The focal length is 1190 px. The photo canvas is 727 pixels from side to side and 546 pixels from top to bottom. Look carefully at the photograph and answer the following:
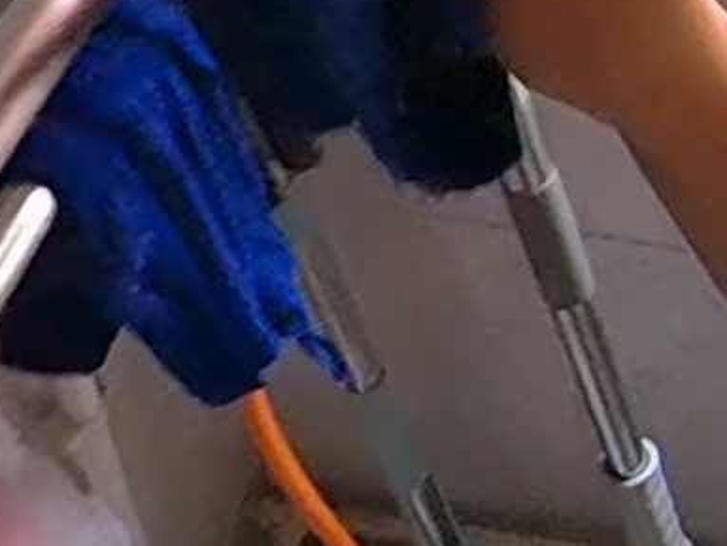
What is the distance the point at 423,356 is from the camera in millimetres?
1057

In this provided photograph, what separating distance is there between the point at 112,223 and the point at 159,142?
0.109ft

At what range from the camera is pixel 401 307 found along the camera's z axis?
1.044 m

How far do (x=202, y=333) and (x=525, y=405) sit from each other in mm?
615

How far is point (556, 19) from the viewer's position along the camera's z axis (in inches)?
9.86

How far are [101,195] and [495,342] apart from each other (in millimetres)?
664

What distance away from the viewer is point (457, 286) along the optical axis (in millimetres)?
1035

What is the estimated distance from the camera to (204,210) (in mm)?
465

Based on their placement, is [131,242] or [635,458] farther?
[635,458]

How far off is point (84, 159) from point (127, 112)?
0.022 metres

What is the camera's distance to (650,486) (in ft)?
2.400

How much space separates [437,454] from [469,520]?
0.072 m

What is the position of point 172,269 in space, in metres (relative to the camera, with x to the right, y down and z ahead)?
(-0.069, -0.002, 0.469)

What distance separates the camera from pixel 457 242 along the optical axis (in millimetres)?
1020

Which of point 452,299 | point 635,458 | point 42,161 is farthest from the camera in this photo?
point 452,299

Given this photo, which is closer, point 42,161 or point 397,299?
point 42,161

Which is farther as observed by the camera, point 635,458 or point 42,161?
point 635,458

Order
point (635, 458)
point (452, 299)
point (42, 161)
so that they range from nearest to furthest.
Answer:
point (42, 161)
point (635, 458)
point (452, 299)

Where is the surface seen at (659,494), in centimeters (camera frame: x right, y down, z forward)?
(18.5, 13.9, 74.0)

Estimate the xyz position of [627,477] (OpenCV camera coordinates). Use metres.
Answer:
(0.159, 0.124, 0.716)

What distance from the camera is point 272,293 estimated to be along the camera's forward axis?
1.759ft

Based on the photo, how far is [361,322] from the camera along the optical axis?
104.8 centimetres

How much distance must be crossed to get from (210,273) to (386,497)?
0.601 meters
